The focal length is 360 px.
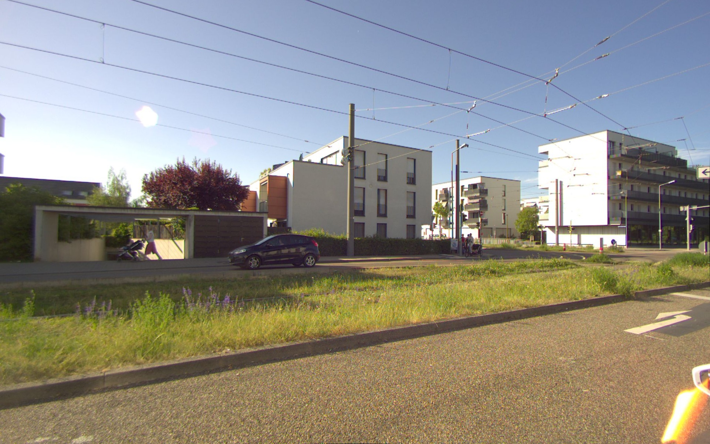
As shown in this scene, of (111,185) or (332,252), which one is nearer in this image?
(332,252)

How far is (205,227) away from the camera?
20421 millimetres

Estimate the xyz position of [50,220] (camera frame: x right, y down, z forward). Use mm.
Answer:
(-15781, -220, 18728)

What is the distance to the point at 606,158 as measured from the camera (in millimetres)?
53230

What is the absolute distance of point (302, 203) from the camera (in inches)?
1072

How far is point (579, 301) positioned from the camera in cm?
733

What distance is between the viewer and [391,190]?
104ft

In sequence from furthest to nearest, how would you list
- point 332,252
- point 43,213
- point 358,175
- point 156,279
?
1. point 358,175
2. point 332,252
3. point 43,213
4. point 156,279

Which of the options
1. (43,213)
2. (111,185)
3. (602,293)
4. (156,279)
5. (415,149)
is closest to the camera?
(602,293)

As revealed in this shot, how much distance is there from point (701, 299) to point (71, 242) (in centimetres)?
2980

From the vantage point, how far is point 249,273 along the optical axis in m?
12.3

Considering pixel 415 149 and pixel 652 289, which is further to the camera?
pixel 415 149

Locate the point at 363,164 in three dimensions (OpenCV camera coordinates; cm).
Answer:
(51, -480, 3016)

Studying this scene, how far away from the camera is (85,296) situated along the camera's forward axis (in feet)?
26.3

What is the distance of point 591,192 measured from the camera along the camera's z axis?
54.4 meters

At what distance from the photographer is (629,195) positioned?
52.8m

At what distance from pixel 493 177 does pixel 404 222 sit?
51.9 metres

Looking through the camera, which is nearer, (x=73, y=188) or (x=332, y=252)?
(x=332, y=252)

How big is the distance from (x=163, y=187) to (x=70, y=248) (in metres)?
7.14

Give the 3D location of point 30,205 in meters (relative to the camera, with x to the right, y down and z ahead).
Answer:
(-18.03, -0.99, 20.07)

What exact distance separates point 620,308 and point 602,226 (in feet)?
188

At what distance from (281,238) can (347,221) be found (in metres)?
8.96

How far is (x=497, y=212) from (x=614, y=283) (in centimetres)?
7310
